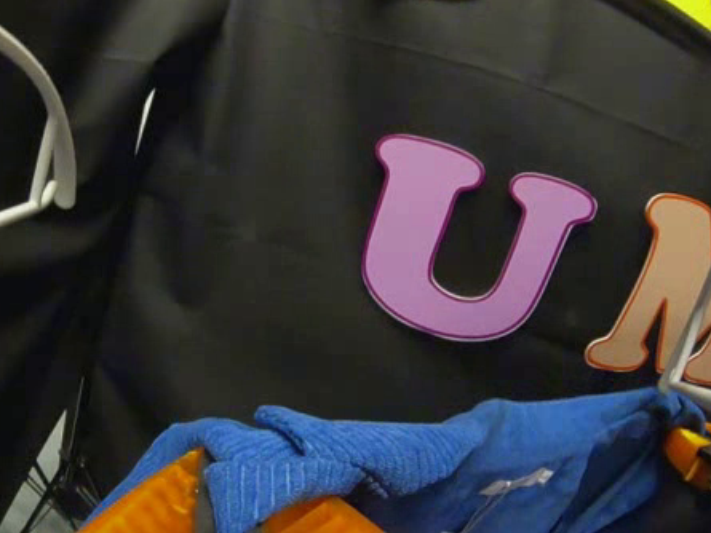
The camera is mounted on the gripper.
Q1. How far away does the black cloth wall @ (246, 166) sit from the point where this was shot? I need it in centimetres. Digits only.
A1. 73.7

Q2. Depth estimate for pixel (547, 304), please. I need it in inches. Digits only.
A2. 26.7

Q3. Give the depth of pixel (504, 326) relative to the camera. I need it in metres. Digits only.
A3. 0.698

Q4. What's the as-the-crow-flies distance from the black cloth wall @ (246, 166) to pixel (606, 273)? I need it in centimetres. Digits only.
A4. 55.2

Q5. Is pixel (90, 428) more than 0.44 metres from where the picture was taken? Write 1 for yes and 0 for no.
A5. 1

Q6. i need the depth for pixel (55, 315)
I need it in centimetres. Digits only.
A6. 62.2

